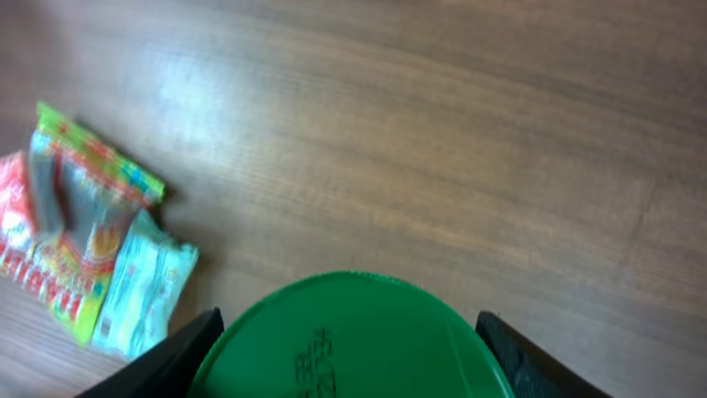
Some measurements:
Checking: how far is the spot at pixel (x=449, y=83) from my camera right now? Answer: 31.6 cm
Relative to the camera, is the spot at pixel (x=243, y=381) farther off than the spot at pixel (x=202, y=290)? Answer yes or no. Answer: No
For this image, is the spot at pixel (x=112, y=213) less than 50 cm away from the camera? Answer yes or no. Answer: Yes
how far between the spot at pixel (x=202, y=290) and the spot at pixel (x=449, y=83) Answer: 29.4 cm
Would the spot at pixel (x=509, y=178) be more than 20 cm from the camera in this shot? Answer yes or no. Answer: Yes
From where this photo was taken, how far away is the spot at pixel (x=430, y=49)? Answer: 31.8 cm
